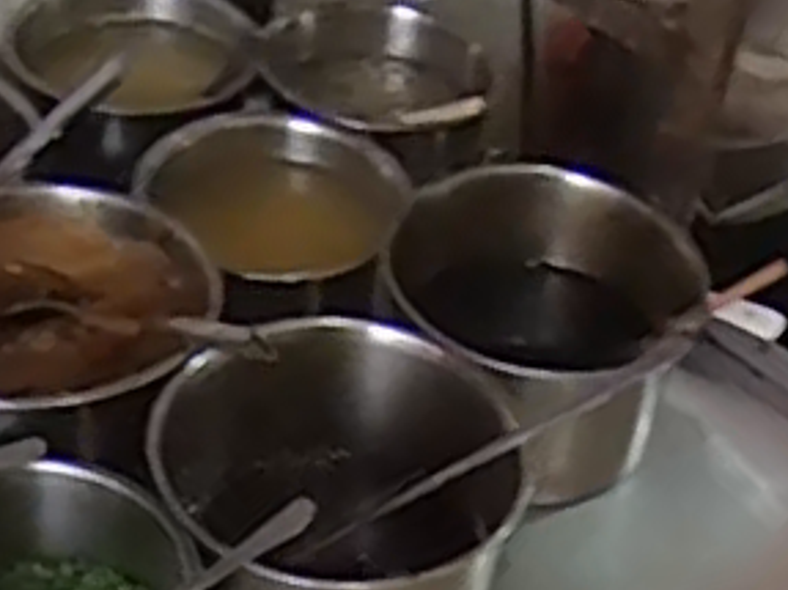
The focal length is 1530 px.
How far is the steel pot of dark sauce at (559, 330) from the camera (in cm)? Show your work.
Opposite edges: (413, 193), (629, 474)
Real span ≈ 17.6 cm
Span in the image = √((629 − 413)² + (474 − 193)²) = 354 px
Distance = focal length × real span / span in the image = 1530 × 17.6 / 354 = 76.1 cm
